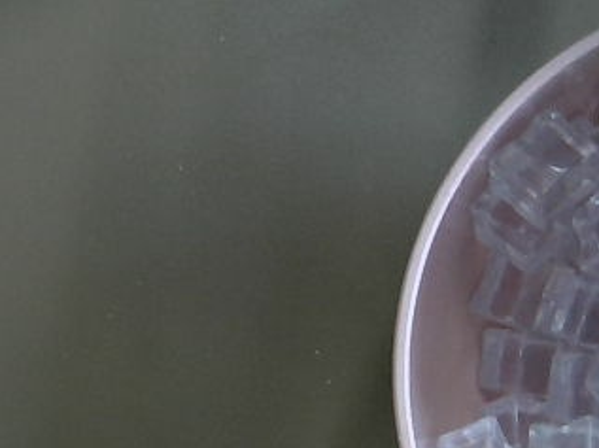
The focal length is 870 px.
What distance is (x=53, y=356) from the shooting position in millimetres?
311

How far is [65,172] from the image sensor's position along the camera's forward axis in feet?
1.057

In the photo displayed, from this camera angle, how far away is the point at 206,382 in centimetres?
31.2

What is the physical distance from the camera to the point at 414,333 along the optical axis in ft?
0.736

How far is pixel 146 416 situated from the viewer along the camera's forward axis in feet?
1.015

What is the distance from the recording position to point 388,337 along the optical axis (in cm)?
31.8

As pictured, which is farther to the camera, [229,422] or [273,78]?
[273,78]

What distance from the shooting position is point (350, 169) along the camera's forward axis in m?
0.327

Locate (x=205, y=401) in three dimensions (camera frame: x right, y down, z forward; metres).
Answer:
(-0.034, 0.064, 0.311)

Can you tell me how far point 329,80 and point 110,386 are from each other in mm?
140

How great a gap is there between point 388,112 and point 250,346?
0.330 feet

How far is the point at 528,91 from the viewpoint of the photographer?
0.755 feet

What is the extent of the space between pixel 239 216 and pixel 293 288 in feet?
0.109

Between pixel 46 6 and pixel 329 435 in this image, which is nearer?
pixel 329 435

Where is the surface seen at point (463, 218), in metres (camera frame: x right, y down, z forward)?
(0.048, -0.001, 0.266)

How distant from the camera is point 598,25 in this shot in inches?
13.41

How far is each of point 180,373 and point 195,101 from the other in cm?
10.2

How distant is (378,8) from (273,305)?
0.390ft

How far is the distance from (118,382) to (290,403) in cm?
6.3

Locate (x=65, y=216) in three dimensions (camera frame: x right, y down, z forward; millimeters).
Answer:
(-87, -3, 320)
